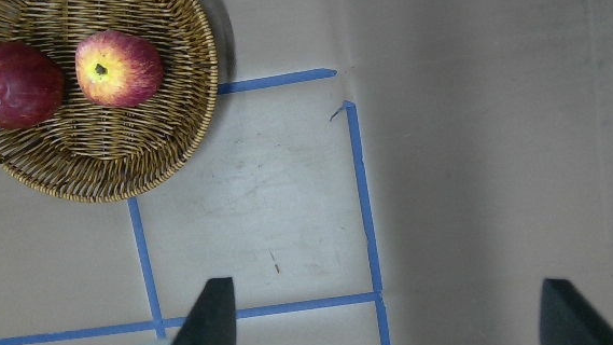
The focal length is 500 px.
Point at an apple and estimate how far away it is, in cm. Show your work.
Position in the image: (119, 69)
Endpoints: (120, 32), (120, 107)
Apparent size = 107 - 32 = 75 px
True size ≈ 6.6 cm
Distance from the camera = focal length × true size / apparent size = 500 × 6.6 / 75 = 44.0 cm
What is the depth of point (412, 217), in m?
0.512
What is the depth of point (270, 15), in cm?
48.2
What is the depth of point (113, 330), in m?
0.542
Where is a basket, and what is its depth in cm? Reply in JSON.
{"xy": [192, 122], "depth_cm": 48.0}
